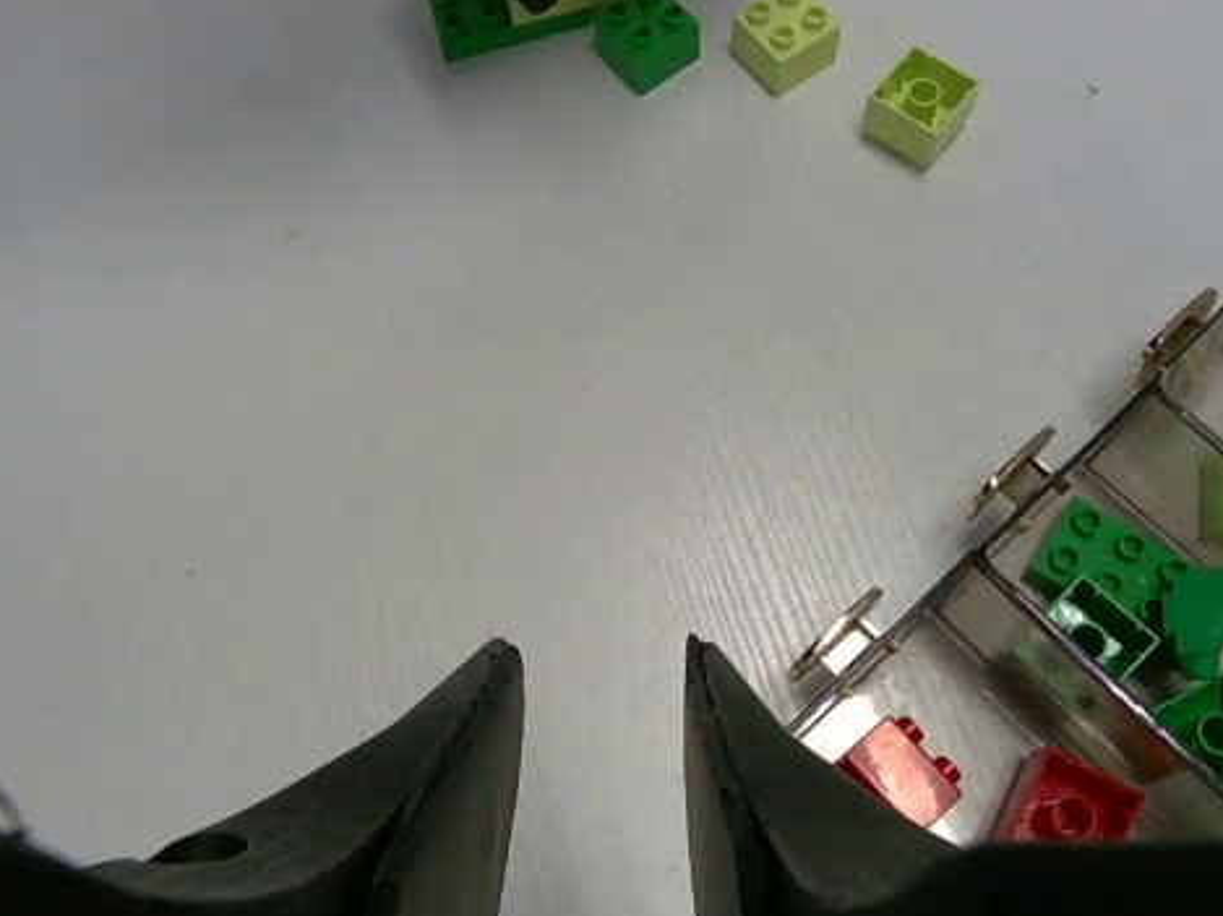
1. The pale yellow-green brick located at (786, 35): how wide, in mm?
38
2. The small dark green lego located at (648, 35): how wide, in mm?
38
3. I'd like the distance from the camera to the pale yellow-green brick located at (786, 35). Measure in mm.
406
4. Compute the depth of the small dark green lego located at (648, 35) in camera coordinates. Measure in mm.
409
